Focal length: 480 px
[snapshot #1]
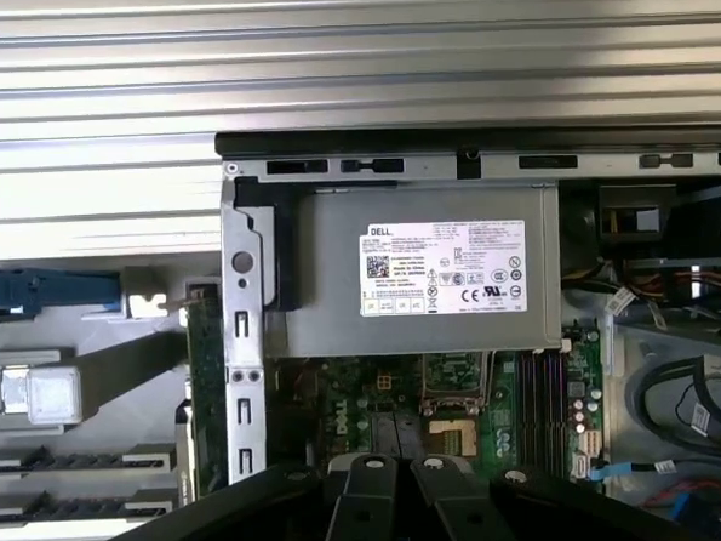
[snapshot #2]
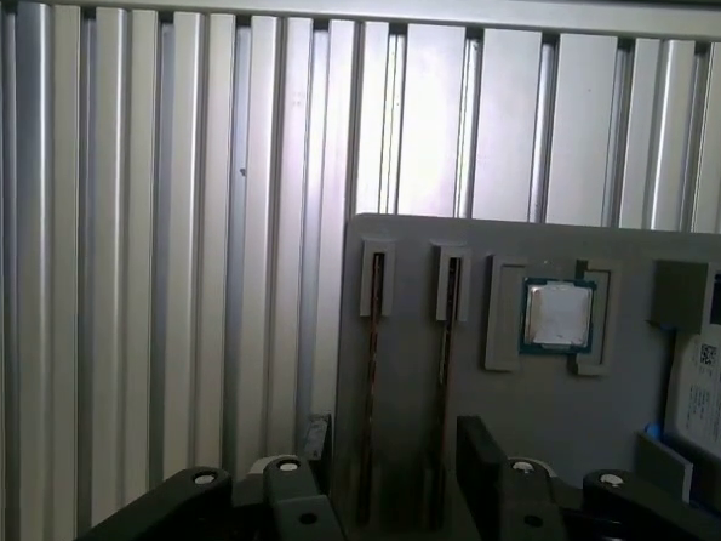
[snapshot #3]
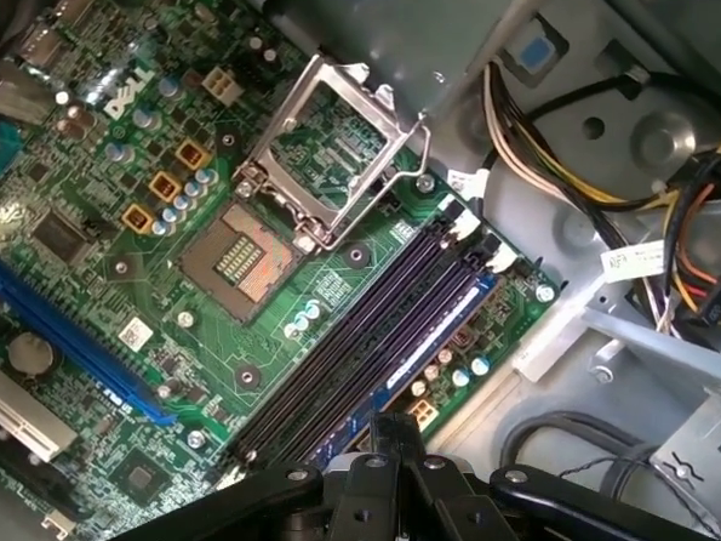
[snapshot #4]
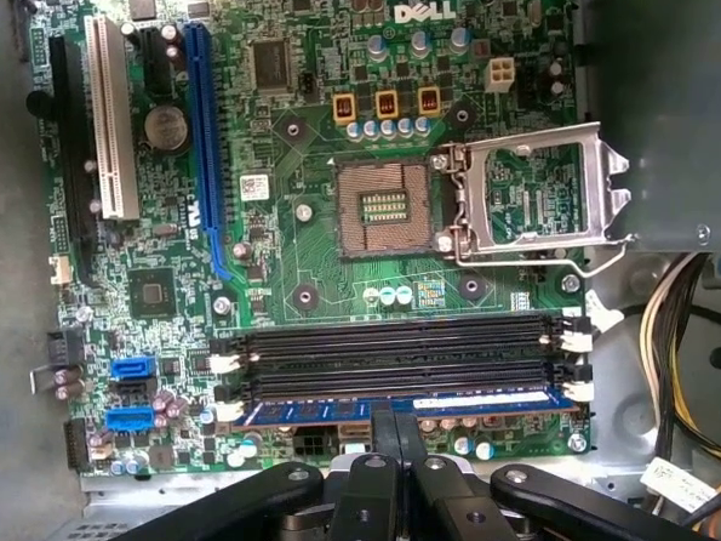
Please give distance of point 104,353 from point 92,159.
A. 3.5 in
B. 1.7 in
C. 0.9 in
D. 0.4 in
A
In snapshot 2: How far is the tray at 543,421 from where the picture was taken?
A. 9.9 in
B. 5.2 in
A
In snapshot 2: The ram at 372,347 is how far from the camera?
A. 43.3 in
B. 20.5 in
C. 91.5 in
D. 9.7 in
D
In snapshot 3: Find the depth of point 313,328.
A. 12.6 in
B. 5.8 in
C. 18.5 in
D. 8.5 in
D
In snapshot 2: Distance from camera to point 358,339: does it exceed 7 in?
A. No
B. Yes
B
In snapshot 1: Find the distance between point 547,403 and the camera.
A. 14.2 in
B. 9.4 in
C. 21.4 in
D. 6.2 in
A
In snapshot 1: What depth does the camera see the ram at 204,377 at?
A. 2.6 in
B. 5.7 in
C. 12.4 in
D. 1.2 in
C
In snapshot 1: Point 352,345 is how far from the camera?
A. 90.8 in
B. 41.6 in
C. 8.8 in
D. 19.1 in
C
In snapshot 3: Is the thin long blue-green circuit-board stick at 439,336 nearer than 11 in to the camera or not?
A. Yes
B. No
A
